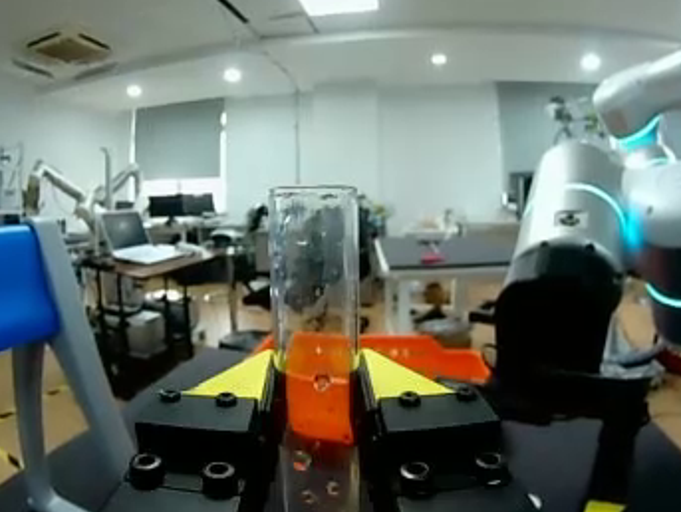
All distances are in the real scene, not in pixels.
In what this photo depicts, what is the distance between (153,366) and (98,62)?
3.337m

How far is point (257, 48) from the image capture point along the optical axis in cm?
365.1

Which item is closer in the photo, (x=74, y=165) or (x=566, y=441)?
(x=566, y=441)

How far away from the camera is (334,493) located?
9.2 cm

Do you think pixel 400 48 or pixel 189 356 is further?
pixel 400 48

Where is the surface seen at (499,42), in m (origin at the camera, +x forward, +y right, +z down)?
(3.514, 1.585, -2.012)

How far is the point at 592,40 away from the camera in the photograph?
3.185 metres

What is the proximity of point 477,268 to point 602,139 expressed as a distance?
1201 millimetres

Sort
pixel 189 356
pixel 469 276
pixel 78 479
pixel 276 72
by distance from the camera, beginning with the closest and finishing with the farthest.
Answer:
pixel 78 479 < pixel 469 276 < pixel 189 356 < pixel 276 72

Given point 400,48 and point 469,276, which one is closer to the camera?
point 469,276

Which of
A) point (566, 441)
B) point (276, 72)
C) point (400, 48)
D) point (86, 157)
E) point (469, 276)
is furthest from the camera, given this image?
point (86, 157)

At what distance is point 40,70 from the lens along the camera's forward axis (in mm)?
3391

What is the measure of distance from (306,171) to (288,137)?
54.9cm

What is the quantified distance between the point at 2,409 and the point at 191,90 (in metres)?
4.460

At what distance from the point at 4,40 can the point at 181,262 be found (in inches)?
119.98

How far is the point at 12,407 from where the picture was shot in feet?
5.223

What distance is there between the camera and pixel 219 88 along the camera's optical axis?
15.904ft

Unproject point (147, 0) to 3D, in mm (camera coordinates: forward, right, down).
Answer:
(2549, -1474, -1919)

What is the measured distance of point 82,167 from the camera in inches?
190.09

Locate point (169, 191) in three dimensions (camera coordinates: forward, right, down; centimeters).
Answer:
(556.5, -240.5, -86.9)

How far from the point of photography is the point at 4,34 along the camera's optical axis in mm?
2473

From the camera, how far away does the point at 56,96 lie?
4.178 m

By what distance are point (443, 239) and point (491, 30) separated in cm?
214.5
